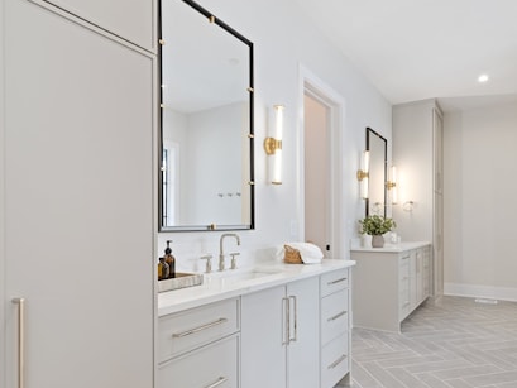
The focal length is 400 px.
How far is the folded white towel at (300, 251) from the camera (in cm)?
274.8
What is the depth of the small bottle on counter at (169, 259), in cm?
175.0
